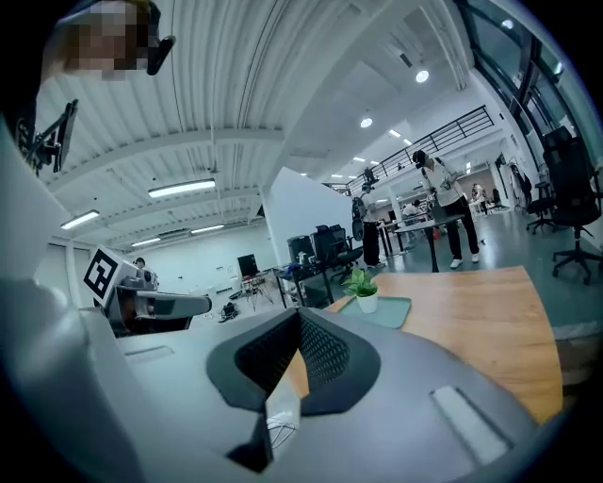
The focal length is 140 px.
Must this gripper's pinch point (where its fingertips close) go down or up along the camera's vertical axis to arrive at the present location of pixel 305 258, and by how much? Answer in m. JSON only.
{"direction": "down", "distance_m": 0.194}

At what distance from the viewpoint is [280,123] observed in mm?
1688

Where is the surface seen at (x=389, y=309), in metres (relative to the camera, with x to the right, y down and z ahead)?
(0.433, 0.347, 0.595)

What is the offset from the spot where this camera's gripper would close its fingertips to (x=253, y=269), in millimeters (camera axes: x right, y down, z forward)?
(-1106, 642, 3078)

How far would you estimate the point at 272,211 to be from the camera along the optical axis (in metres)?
3.335

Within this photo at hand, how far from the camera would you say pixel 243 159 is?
227.7 cm

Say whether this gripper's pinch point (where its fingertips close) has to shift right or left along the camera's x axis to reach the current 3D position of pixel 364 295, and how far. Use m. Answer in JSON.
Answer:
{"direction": "right", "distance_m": 0.302}

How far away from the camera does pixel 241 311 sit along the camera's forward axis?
2983mm

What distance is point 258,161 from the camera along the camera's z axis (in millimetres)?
2483

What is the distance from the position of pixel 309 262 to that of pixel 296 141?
1776 mm

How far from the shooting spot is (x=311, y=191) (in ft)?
13.967

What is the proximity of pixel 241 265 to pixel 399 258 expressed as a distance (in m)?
3.494

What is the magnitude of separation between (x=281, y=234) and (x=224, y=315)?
2317 mm

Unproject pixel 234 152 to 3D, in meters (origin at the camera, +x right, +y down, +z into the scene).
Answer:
(-1.107, -1.428, 1.993)

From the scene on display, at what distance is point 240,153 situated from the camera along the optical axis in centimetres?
207.3

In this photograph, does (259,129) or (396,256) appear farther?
(396,256)

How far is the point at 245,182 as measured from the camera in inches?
120.99

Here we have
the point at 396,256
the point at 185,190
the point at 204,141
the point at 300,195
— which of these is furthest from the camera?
the point at 300,195

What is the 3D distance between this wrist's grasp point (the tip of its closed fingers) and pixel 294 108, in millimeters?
2105

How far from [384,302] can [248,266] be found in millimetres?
2989

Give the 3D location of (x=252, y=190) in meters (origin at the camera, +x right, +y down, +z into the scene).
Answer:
(-1.254, -1.249, 3.382)

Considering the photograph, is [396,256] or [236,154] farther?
[396,256]

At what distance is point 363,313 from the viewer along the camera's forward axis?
648 millimetres

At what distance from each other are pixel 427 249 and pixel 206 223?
6.256 meters

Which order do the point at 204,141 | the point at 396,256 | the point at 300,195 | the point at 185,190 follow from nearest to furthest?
the point at 204,141 < the point at 185,190 < the point at 396,256 < the point at 300,195

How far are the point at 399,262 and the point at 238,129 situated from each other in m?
3.518

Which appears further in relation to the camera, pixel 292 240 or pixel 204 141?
pixel 292 240
